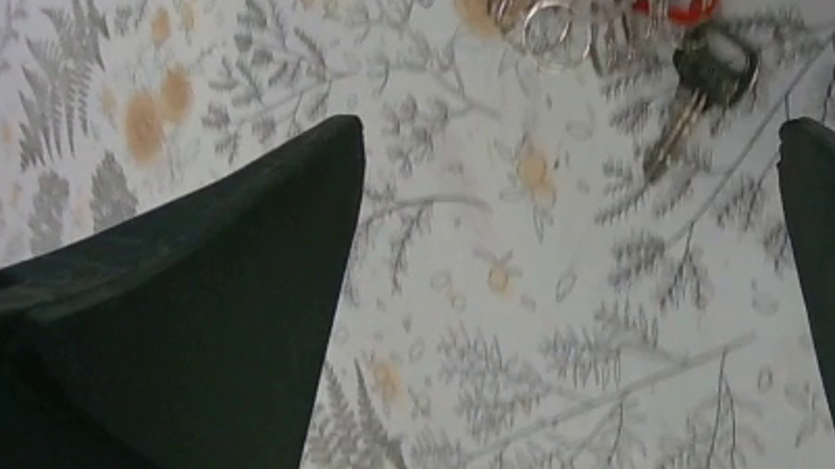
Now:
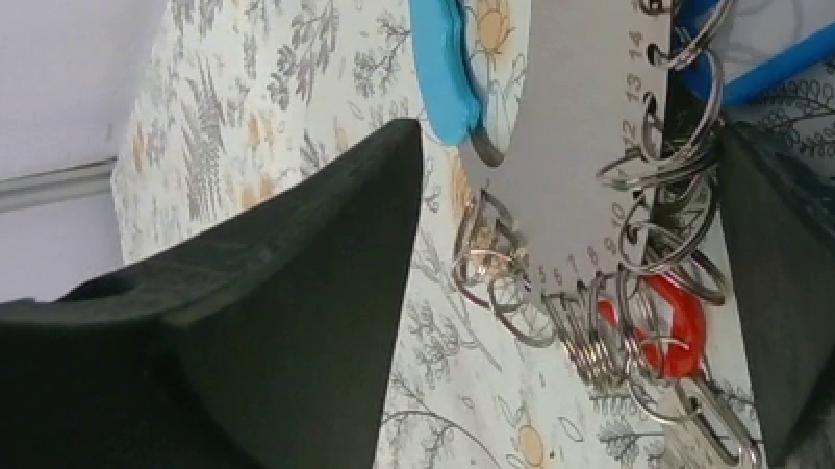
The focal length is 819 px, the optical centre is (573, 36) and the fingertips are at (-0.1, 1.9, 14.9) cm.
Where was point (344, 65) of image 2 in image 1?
out of view
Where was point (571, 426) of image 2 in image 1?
[580, 127]
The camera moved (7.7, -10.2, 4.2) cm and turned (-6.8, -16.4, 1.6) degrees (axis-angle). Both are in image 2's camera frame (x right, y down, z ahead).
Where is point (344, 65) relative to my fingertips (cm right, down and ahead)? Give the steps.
Match in image 1: out of view, so can't triangulate
Depth ≈ 30.7 cm
Right of the camera = (x - centre x) × depth / focal length = (344 - 573) × 30.7 / 819 = -8.6 cm
Down from the camera = (y - centre y) × depth / focal length = (65 - 36) × 30.7 / 819 = 1.1 cm
Offset = (right, down, depth) - fingertips = (-8.6, 1.1, 30.7) - (-0.1, 1.9, 14.9) = (-8.5, -0.8, 15.8) cm
Between the fingers? no
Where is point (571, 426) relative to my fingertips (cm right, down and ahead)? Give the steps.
Match in image 1: (580, 127)
Lens distortion: small
Corrected for the turn = (580, 127) rotated by (6.8, 16.4, -1.6) degrees = (822, 27)
Parallax in y = 27 - 426 = -399 px
Pixels from centre = 27 - 36 = -9 px
Depth = (focal length × move down - pixels from centre × move ahead) / parallax = (819 × (-10.2) - (-9) × 4.2) / (-399) = (-8353.8 - (-37.8)) / (-399) = -8316 / (-399) = 20.8 cm
Right of the camera = (x - centre x) × depth / focal length = (571 - 573) × 20.8 / 819 = -0.1 cm
Down from the camera = (y - centre y) × depth / focal length = (426 - 36) × 20.8 / 819 = 9.9 cm
Offset = (right, down, depth) - fingertips = (-0.1, 9.9, 20.8) - (-0.1, 1.9, 14.9) = (0.0, 8.0, 5.9) cm
Between the fingers? no
